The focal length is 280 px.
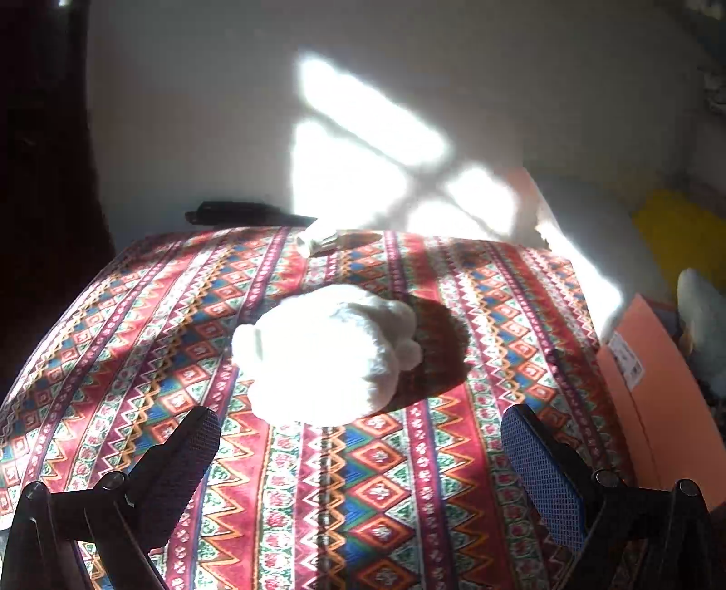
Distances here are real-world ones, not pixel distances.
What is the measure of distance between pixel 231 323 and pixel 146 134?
65.8 centimetres

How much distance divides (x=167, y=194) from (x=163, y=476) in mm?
857

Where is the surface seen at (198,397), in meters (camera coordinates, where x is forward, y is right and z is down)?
(0.289, -0.196, 0.114)

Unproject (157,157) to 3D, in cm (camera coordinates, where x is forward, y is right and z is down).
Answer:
(56.8, -57.6, -41.0)

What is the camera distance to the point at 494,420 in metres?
0.29

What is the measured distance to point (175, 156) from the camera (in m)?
0.58

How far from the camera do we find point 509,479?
9.10 inches

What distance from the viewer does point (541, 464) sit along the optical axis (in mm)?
67

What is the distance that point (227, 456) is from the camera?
0.24m

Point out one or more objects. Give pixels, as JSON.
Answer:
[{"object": "small white bottle", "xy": [317, 240]}, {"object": "patterned tablecloth", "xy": [389, 499]}, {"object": "white plush toy", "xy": [331, 354]}]

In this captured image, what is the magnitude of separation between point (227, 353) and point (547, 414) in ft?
1.38

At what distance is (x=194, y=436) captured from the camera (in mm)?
75

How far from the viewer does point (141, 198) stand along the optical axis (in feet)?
2.06

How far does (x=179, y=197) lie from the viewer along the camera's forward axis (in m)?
0.65
